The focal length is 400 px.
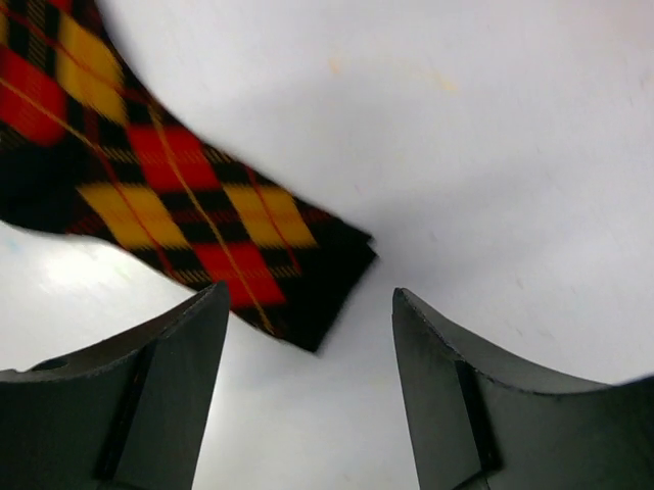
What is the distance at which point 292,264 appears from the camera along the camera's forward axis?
0.234m

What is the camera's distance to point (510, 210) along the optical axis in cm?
25.4

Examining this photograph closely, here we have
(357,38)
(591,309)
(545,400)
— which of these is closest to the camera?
(545,400)

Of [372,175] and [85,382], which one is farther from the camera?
[372,175]

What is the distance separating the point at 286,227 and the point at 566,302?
0.626ft

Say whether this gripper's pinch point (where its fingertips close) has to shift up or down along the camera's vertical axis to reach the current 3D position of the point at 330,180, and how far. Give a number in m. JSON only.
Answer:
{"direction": "up", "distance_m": 0.058}

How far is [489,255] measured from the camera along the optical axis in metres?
0.253

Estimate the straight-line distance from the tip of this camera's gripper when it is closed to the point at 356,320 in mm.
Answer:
101

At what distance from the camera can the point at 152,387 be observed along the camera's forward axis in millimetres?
86

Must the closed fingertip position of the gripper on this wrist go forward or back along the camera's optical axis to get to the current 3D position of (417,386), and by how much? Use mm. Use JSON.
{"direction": "back", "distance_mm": 42}

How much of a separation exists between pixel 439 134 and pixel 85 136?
0.662 feet

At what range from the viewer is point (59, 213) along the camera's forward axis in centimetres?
21.3

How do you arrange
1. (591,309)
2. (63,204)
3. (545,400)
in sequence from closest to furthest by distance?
(545,400) → (63,204) → (591,309)

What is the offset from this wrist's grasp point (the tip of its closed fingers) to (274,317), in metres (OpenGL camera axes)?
(-0.024, -0.023, -0.083)

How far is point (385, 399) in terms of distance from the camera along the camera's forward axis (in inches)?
9.76

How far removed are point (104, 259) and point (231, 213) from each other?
7.5cm

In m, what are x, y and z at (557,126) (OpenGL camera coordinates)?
(0.150, 0.079, -0.256)

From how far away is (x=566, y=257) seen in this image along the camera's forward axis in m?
0.261

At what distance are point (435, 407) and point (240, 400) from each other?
17.3 cm

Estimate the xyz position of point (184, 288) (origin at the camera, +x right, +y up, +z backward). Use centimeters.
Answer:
(-8.1, -2.3, -22.8)

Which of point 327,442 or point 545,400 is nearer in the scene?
point 545,400

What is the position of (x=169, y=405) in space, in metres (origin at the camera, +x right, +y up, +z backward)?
(-0.037, -0.038, -0.095)

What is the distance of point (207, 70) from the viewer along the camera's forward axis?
0.737 ft

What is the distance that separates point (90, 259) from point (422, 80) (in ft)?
0.721

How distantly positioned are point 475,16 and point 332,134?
117mm

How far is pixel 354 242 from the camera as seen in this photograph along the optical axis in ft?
0.786

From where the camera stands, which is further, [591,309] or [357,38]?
[591,309]
